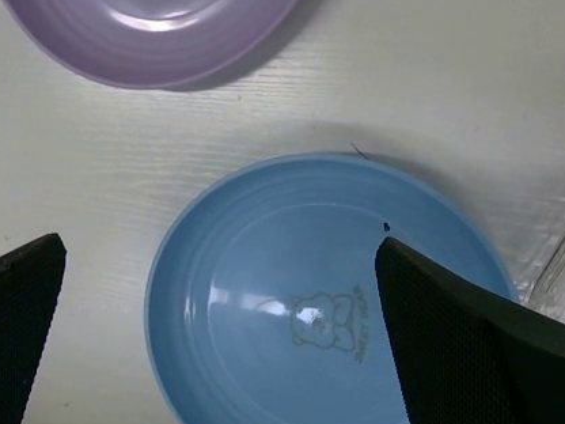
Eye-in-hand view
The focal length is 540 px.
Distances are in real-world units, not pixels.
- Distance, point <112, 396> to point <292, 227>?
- 17.3 centimetres
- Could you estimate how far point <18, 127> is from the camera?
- 32.4 centimetres
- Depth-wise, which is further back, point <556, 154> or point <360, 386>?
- point <360, 386>
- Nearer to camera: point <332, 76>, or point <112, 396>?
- point <332, 76>
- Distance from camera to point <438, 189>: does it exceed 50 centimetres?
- no
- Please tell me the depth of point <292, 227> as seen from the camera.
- 29.5 centimetres
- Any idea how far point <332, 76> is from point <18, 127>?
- 20.0 centimetres
